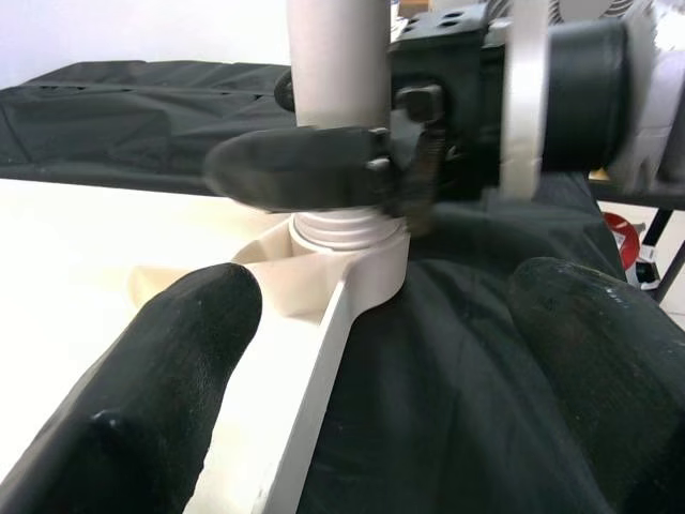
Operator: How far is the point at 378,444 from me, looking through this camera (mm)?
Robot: 144 millimetres
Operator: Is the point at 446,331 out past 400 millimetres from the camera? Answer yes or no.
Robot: no
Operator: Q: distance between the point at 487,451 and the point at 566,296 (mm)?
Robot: 81 millimetres
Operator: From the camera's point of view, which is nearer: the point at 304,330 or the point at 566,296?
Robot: the point at 566,296
